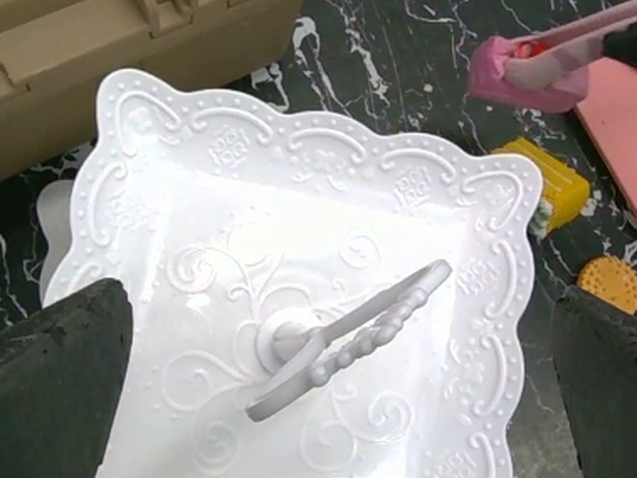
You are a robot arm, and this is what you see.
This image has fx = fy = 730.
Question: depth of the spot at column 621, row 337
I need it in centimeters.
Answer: around 11.2 centimeters

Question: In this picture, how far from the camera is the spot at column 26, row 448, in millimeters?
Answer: around 104 millimeters

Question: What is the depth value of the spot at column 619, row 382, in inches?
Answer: around 4.4 inches

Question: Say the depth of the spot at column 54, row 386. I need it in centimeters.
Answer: around 11.3 centimeters

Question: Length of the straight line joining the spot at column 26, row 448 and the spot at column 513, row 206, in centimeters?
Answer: around 17.2 centimeters

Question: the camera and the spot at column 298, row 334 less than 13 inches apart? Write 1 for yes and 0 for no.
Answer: 1

